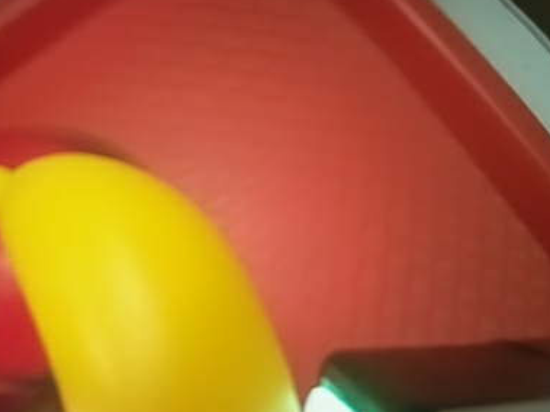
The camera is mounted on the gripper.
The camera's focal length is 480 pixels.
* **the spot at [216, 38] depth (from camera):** 18.9 cm
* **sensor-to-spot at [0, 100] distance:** 17.1 cm
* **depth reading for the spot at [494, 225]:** 18.3 cm
